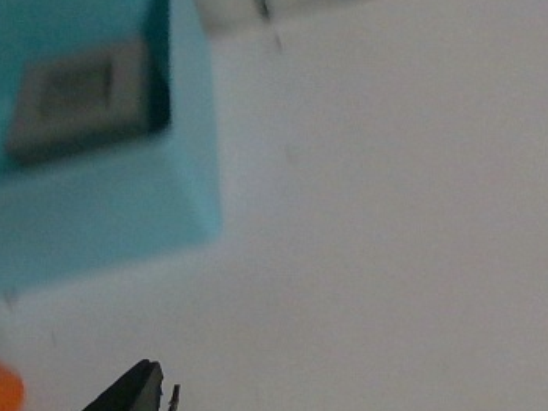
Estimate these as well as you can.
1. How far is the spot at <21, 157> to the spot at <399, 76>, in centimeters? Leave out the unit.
27.6
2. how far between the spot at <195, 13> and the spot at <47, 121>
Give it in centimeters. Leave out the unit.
16.4
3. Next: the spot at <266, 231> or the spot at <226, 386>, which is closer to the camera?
spot at <226, 386>
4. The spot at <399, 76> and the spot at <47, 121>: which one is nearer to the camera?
spot at <47, 121>
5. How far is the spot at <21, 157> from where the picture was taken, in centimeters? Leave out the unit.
41.4
